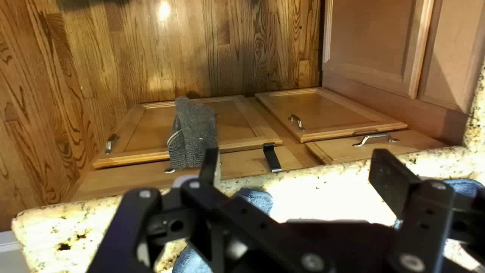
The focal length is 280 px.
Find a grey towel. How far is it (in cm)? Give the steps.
Position in the image: (194, 131)
Edges: (171, 134), (215, 129)
Size in the image = √((215 - 171)² + (134 - 129)²) = 44 px
Actual size ≈ 11.3 cm
Distance from the camera = focal length × actual size / size in the image = 280 × 11.3 / 44 = 71.9 cm
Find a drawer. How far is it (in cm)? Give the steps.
Position in the image: (334, 151)
Edges: (312, 154), (433, 138)
Size in the image = √((433 - 312)² + (154 - 138)²) = 122 px
Actual size ≈ 31.6 cm
Distance from the camera = focal length × actual size / size in the image = 280 × 31.6 / 122 = 72.5 cm
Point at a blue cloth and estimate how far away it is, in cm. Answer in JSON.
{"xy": [256, 195], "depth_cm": 50.1}
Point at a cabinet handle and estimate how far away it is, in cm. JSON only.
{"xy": [391, 139], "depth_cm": 71.0}
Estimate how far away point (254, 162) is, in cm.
63.3
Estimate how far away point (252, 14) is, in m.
1.29
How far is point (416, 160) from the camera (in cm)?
58.1
